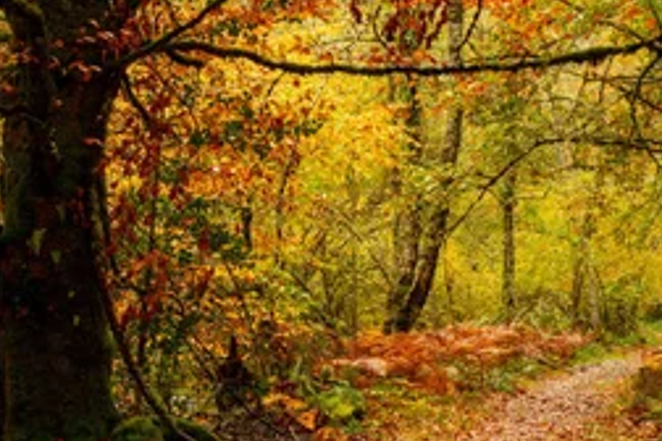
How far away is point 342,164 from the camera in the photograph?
15.7 m

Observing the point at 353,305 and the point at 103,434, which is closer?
the point at 103,434

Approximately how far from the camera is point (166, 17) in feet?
30.3

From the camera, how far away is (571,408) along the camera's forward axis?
16.9m

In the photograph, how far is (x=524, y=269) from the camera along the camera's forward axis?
1298 inches

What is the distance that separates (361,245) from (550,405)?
16.7 feet

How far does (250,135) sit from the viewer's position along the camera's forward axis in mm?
11866

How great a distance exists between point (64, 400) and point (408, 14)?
4.49 m

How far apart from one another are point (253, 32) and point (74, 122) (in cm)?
331

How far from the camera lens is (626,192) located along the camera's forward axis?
1995 cm

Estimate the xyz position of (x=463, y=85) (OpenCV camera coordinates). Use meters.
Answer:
(1.71, -1.77, 13.64)

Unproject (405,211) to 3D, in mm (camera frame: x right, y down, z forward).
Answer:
(1414, -162, 19806)

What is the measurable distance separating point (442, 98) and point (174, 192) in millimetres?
6723

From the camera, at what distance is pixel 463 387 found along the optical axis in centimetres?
1754

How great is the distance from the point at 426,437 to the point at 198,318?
384cm

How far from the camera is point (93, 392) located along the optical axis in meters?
8.68

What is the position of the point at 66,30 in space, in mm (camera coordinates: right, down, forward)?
(-2205, -1586, 8310)

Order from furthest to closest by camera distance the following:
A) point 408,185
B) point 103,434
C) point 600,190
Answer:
point 600,190, point 408,185, point 103,434

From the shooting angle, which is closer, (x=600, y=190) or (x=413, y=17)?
(x=413, y=17)

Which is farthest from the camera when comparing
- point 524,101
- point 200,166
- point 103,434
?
point 524,101

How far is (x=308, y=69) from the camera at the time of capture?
6.96m

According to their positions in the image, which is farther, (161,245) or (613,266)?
(613,266)

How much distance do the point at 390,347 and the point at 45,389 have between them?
985 cm
